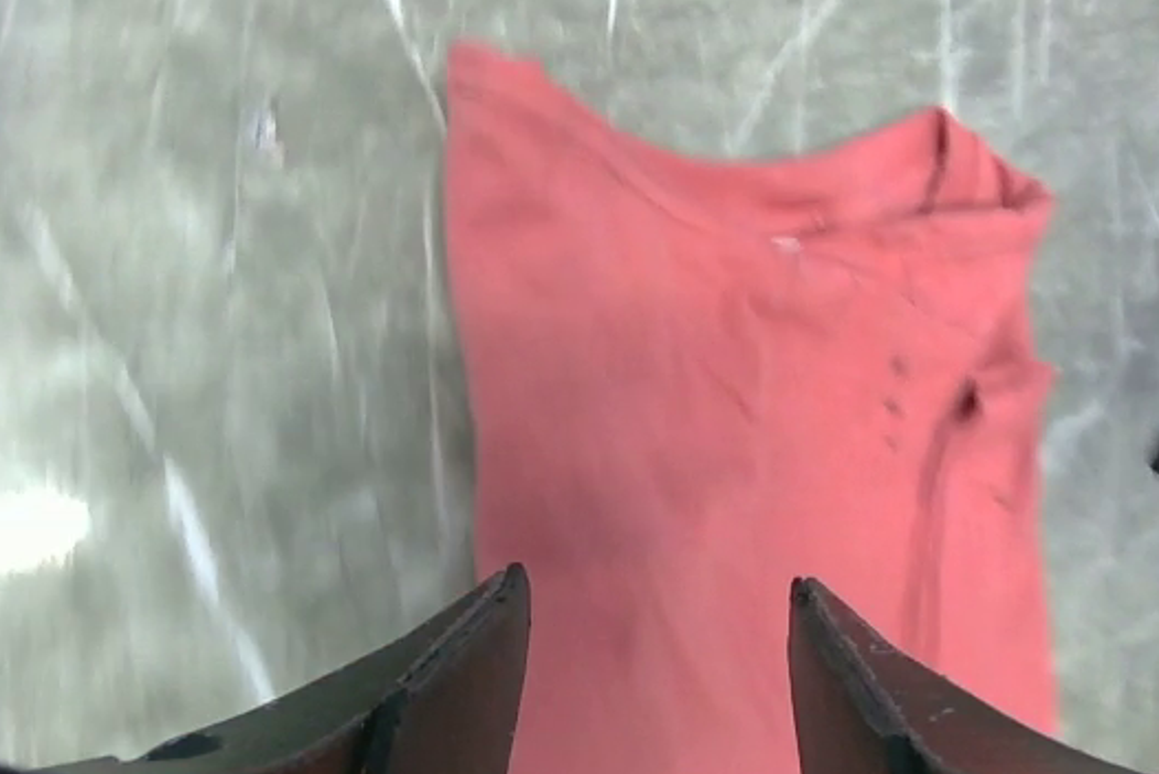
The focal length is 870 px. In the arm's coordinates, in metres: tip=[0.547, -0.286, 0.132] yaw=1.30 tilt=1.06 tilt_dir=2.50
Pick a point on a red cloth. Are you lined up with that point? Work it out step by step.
Red cloth: at (750, 375)
Going straight down, the gripper lands at: (463, 572)
Error right in the image ≈ 0.094 m
Error up in the image ≈ 0.065 m
Image right, in the arm's axes = (cos(yaw), sin(yaw)) = (cos(1.30), sin(1.30)) = (0.267, 0.964)
Image up, in the arm's axes = (-sin(yaw), cos(yaw)) = (-0.964, 0.267)
Move = error right · image right + error up · image up = 0.094 · (0.267, 0.964) + 0.065 · (-0.964, 0.267) = (-0.038, 0.108) m
Target = tip + move = (0.547, -0.286) + (-0.038, 0.108) = (0.509, -0.178) m
Length of the move = √((-0.038)² + 0.108²) = 0.114 m
Lined up (within 0.02 m)? 0.114 ≥ 0.02, so no
